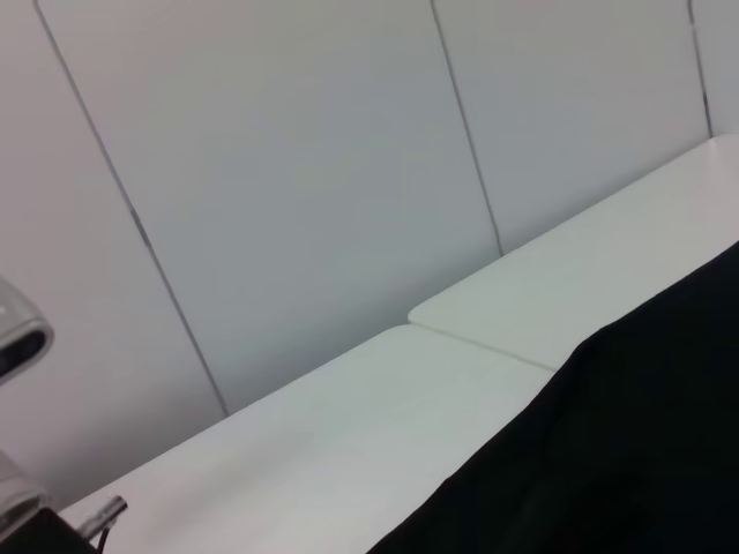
Question: Is the separation between the spot at (639, 82) and the camera under 200 cm? Reply YES or NO.
Answer: YES.

Question: Give me the depth of the spot at (366, 178). Use cm. Leave out the unit.
Answer: 80.8

Question: How far off is the spot at (639, 82) from the spot at (374, 111), in cm? Leave out the unit.
Answer: 39.2

Question: So how far away from us is the spot at (42, 202) in this picture, in cm? Leave out the unit.
Answer: 67.4

Question: The spot at (346, 367) is less than 200 cm from camera, true? Reply YES or NO.
Answer: YES.

Question: How much farther into the scene does the spot at (632, 166) lie than the spot at (410, 349), in cm? Leave out the unit.
Answer: 25.0

Question: Using depth, how far is the spot at (42, 202) from the spot at (632, 166), in cm? Leave out the unit.
Answer: 74.0

Question: What's the depth of the spot at (374, 111) in this frame, in cm? Leave out the unit.
Answer: 79.5

